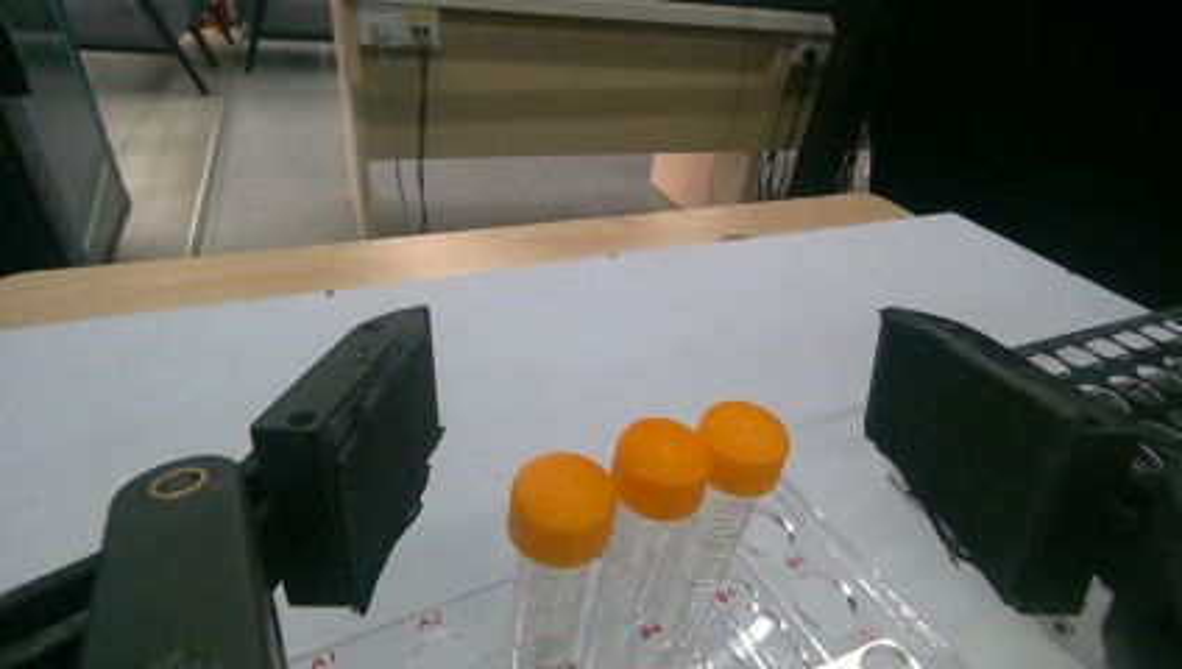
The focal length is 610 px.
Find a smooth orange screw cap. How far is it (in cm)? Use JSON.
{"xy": [740, 427], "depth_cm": 13.7}
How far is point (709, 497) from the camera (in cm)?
13.9
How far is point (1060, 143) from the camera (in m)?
1.051
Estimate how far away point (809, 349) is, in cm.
38.3
